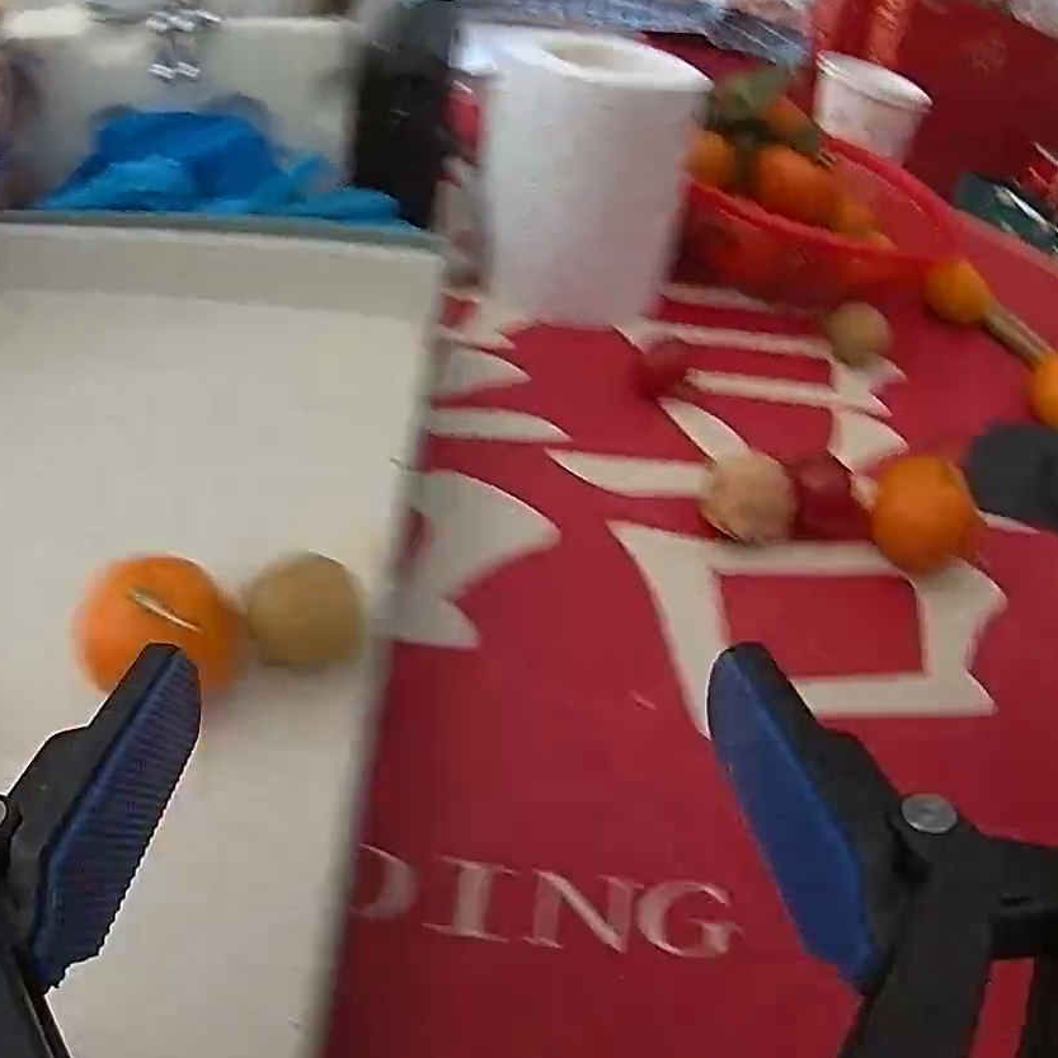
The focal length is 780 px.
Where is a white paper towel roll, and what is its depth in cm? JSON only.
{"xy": [587, 118], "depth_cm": 23.9}
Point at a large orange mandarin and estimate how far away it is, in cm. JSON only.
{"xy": [142, 600], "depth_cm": 14.5}
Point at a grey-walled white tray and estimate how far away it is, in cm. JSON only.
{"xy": [51, 399], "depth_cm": 23.4}
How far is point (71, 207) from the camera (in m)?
0.257
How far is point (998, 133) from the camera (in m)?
1.165
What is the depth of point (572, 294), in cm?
28.5
